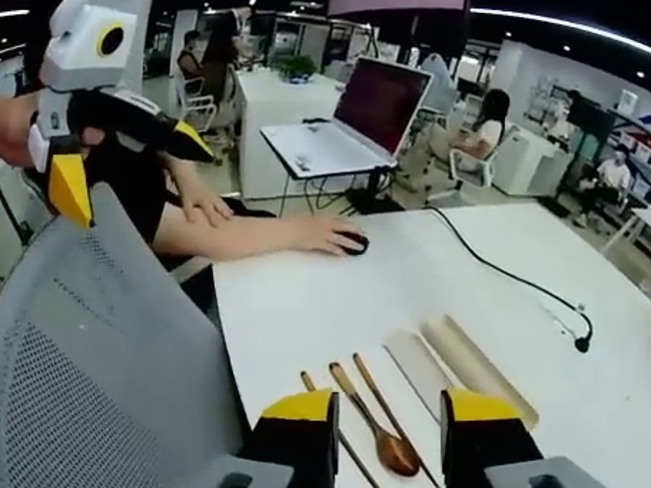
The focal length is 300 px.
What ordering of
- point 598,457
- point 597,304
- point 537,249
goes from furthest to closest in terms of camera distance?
point 537,249
point 597,304
point 598,457

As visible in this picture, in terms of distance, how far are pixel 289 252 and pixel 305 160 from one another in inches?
8.94

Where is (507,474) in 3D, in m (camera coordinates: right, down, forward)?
(0.037, 0.051, 0.043)

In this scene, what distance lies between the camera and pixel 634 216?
183.4cm

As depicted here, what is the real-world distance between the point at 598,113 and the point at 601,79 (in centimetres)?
221.2

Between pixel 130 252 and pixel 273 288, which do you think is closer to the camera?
pixel 130 252

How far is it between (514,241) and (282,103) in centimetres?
179.9

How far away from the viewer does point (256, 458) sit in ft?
0.21

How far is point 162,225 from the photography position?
1.513 feet

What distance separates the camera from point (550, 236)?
0.80 meters

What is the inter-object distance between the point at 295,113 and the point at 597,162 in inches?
166.21

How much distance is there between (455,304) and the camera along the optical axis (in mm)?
513

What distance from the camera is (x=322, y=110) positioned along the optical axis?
2.12 m

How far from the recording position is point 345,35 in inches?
153.45

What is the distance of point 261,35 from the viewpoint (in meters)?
3.42

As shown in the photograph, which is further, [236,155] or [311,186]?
[236,155]

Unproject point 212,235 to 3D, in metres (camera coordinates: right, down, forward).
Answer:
(-0.203, -0.016, 0.515)
